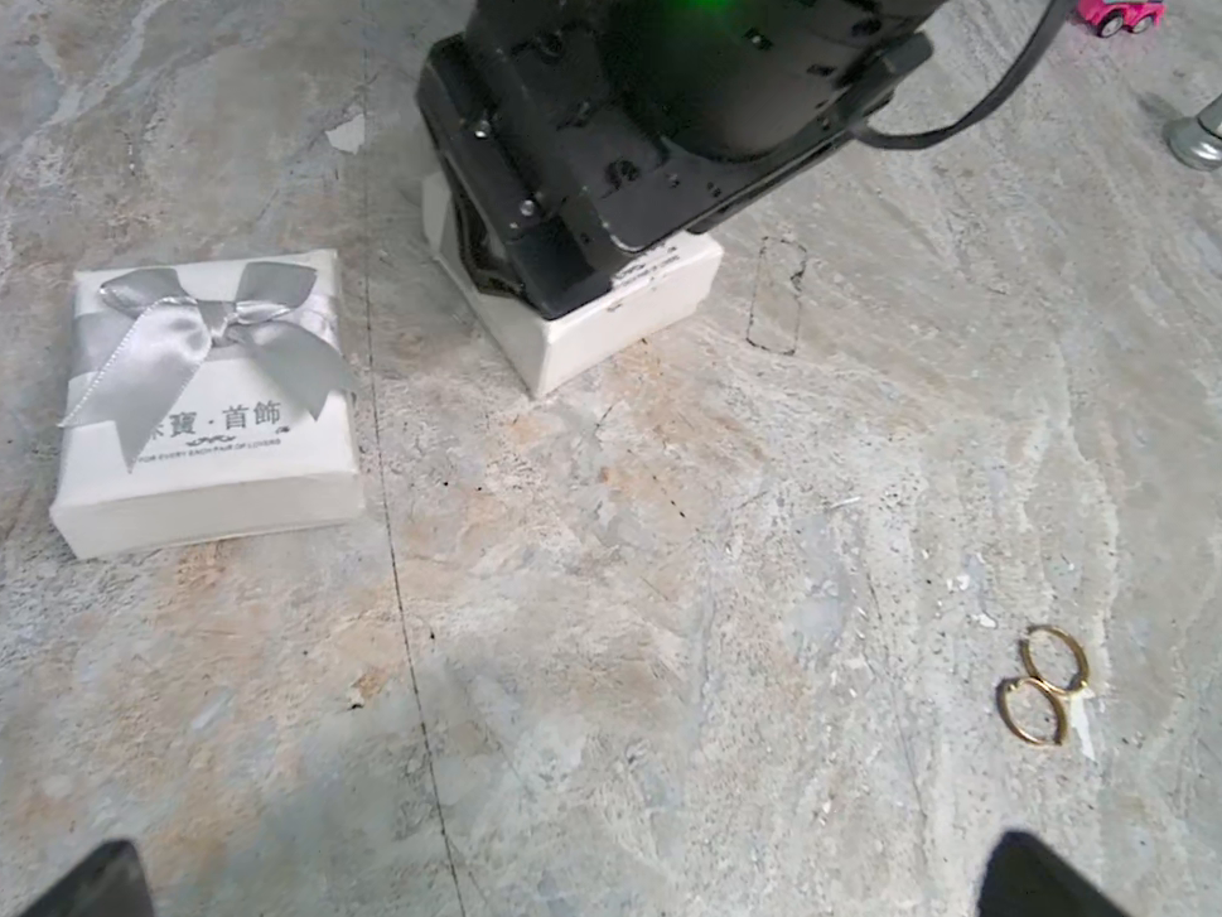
### Ignore everything else; how wide is the side box at (209, 406) (cm)? Reply in plain English.
Measured across, the side box at (209, 406) comes to 7.2 cm.

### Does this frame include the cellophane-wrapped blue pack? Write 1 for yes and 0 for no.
0

